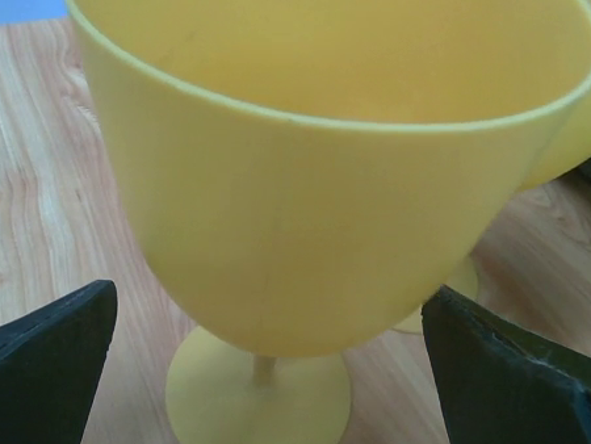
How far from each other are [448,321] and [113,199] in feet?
0.62

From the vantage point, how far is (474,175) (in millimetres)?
67

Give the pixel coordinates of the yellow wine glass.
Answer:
(319,180)

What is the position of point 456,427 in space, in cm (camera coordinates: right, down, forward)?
(3.8, 4.9, 12.1)

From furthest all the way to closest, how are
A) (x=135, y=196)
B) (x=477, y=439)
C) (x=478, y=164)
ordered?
1. (x=477, y=439)
2. (x=135, y=196)
3. (x=478, y=164)

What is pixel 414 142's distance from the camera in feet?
0.19

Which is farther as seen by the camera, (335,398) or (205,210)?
(335,398)

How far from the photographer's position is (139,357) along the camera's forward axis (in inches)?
8.16

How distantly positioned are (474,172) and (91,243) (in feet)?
0.70

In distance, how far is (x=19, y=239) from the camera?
23.7 centimetres

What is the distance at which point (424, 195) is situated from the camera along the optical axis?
2.63 inches

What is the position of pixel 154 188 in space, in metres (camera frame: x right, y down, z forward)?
(-0.022, -0.005, 0.078)

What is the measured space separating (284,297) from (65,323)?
0.06 meters

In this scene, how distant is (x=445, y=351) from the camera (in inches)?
5.12

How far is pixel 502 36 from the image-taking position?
0.338ft

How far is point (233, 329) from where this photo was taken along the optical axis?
0.338ft

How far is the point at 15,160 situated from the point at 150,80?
24.8cm

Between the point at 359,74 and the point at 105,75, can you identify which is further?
the point at 359,74
